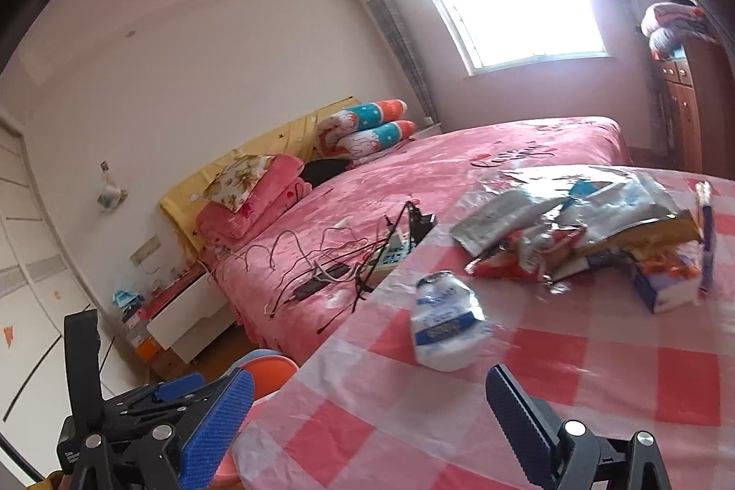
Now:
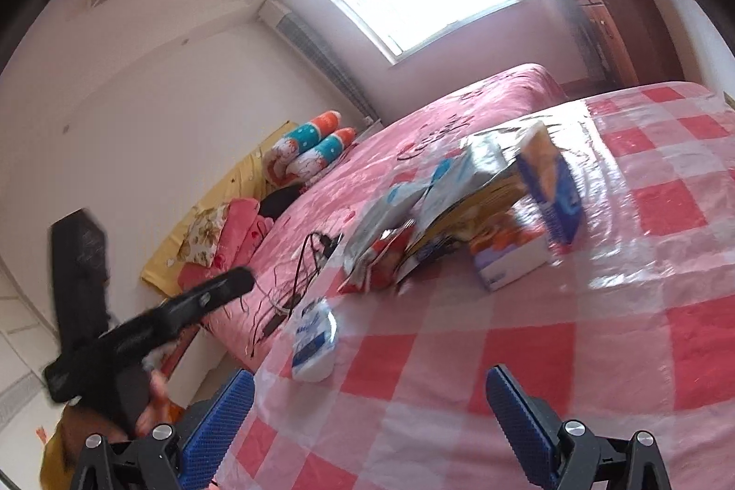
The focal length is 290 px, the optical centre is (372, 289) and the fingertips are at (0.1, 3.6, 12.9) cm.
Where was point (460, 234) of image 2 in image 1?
[635, 252]
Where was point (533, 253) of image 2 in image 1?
[690, 289]
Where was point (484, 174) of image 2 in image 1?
[662, 208]
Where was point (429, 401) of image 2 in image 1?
[616, 408]
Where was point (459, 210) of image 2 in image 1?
[644, 231]
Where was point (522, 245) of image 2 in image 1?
[689, 280]
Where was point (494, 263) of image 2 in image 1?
[668, 288]
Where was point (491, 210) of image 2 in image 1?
[667, 241]
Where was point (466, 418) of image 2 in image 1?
[656, 426]
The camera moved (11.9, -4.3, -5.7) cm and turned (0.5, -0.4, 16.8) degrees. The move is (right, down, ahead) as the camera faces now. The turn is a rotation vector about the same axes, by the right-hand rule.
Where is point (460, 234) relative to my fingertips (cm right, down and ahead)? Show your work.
Same point in image 1: (635, 252)
Lens distortion: too large to triangulate
Depth by eye ≈ 20.5 cm
Right of the camera ≈ 6.5 cm
Down from the camera ≈ -4.0 cm
From the fingertips = (right, down, depth) − fingertips = (6.5, -4.0, 20.5) − (0.1, 3.6, 12.9) = (6.4, -7.6, 7.6) cm
Between the fingers? no
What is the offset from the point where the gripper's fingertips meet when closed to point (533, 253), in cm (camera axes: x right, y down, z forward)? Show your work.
Same point in image 1: (690, 289)
Lens distortion: too large to triangulate
Depth by eye ≈ 16.6 cm
Right of the camera ≈ 10.4 cm
Down from the camera ≈ -2.3 cm
From the fingertips = (right, down, depth) − fingertips = (10.4, -2.3, 16.6) − (0.1, 3.6, 12.9) = (10.3, -5.9, 3.7) cm
Between the fingers? no
